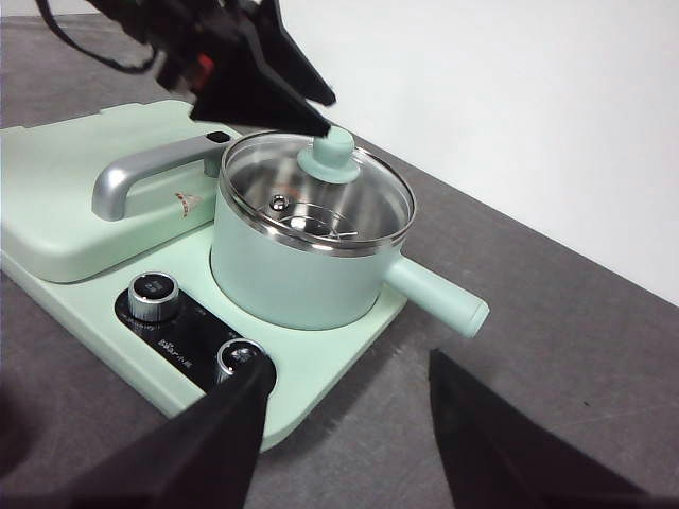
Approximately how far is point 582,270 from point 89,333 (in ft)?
2.00

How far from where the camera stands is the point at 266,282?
1.138 ft

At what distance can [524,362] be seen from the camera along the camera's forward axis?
0.50 metres

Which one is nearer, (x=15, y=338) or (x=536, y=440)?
(x=536, y=440)

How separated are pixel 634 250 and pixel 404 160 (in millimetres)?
361

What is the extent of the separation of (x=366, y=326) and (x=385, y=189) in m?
0.12

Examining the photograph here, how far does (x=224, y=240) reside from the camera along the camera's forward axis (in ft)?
1.17

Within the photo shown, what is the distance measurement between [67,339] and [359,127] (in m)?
0.58

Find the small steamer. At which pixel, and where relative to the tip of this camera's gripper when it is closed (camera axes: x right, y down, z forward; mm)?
(299, 265), offset (-35, -21, 209)

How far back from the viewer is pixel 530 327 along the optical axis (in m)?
0.55

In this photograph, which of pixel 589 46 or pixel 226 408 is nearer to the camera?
pixel 226 408

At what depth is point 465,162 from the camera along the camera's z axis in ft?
2.44

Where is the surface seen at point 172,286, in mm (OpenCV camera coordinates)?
(-126, 24, 345)

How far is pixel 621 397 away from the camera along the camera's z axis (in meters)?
0.50

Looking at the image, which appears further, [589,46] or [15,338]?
[589,46]

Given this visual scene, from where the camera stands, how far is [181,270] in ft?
1.27

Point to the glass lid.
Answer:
(316,194)

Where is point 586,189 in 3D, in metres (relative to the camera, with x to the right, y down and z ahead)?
(0.332, -0.089, 0.671)

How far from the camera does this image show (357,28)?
0.75 m
